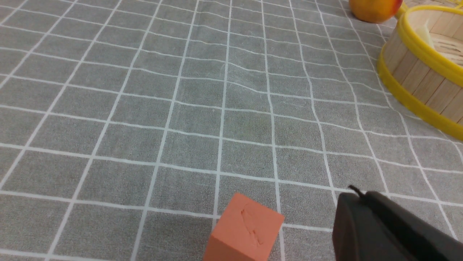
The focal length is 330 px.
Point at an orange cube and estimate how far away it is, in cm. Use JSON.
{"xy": [246, 232], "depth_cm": 18.5}
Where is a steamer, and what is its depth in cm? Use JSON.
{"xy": [423, 83], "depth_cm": 36.0}
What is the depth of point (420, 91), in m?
0.36
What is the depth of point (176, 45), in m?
0.38
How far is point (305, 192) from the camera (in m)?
0.26
